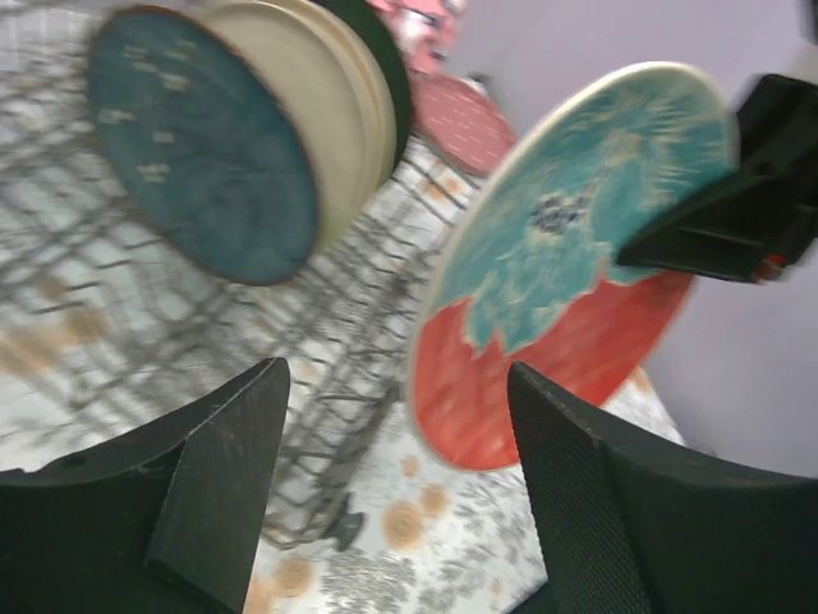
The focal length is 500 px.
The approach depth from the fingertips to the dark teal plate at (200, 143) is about 26.0 cm.
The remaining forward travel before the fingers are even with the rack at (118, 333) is 15.5 cm.
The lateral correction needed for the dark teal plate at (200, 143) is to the left.
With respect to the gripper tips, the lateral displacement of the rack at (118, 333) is 22.1 cm left.
